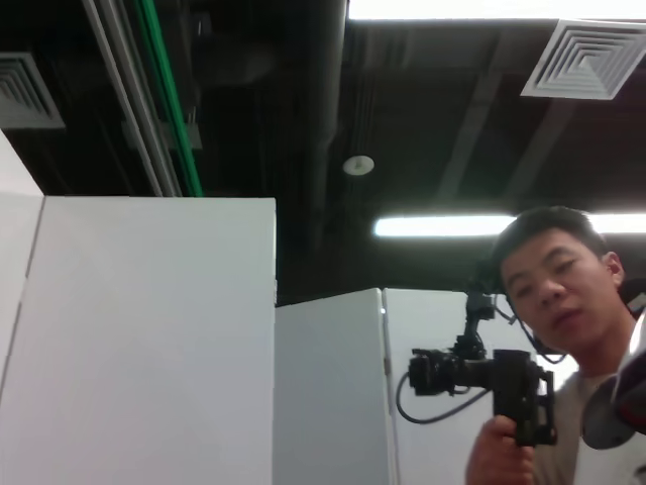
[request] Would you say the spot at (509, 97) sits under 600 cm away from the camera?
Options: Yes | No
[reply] Yes
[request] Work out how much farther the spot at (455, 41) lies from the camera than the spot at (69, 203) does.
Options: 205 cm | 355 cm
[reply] 205 cm
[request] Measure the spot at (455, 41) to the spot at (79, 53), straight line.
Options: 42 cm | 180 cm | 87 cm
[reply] 180 cm
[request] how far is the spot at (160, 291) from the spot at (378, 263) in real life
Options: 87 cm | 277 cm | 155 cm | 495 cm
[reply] 495 cm
